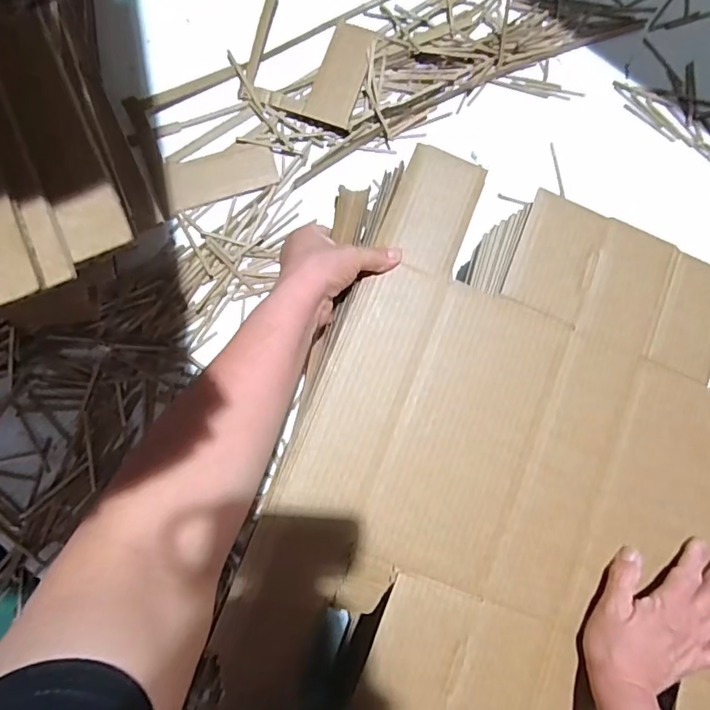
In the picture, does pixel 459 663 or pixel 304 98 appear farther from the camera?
pixel 304 98

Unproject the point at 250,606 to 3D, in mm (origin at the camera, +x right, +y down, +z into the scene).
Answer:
(-84, 202, 397)

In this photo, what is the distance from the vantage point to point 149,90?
1.767 ft

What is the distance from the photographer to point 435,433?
0.43 m

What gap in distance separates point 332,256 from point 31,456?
36.6 centimetres

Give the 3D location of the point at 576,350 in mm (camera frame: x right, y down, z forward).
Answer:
(204, -4, 451)

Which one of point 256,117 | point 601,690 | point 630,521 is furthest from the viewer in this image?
point 256,117

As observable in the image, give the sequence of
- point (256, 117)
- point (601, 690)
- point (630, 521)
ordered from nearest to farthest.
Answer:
point (601, 690), point (630, 521), point (256, 117)

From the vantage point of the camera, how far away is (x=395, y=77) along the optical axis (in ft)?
1.84

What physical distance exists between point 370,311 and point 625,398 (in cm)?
24.8

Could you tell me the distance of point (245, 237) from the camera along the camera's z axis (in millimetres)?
531

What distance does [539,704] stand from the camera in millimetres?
419

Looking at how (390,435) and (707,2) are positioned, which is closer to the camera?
(390,435)

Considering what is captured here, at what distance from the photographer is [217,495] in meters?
0.29

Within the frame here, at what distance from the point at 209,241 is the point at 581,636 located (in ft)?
1.69

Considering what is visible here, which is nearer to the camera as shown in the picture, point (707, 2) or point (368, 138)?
point (368, 138)

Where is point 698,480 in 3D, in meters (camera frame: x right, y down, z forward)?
(0.315, 0.116, 0.451)

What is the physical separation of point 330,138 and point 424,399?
318 mm

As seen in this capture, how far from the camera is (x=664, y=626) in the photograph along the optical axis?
1.317 feet

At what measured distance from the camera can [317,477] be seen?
411 mm

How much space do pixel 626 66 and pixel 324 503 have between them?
619 mm

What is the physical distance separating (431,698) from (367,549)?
129 millimetres

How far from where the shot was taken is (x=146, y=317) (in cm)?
50.9
